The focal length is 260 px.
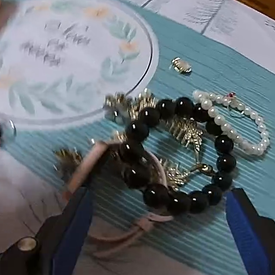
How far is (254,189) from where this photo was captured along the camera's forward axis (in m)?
0.189

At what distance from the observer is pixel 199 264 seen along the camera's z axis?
15.5 cm

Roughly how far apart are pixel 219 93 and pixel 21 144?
0.178 meters

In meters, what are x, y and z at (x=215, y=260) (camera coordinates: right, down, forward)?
(0.050, 0.083, 0.157)

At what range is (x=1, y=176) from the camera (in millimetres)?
167

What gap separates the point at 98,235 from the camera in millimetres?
158

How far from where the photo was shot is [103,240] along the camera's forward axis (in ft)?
0.504

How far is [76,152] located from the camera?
0.173 metres

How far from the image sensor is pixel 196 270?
153 mm

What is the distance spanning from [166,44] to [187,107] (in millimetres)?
110

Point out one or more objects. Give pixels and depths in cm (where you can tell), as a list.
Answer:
- white pearl bracelet [239,120]
- black bead bracelet [180,153]
- pink strap [90,166]: 15.3 cm

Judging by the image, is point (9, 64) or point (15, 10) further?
point (15, 10)

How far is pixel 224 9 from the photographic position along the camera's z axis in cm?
32.9

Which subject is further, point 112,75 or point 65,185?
point 112,75

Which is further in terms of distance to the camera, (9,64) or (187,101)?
(9,64)

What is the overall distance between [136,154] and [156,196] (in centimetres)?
2.8

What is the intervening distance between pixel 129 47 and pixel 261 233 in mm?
218

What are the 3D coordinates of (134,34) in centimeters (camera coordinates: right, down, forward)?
(-0.4, -10.9, 26.4)
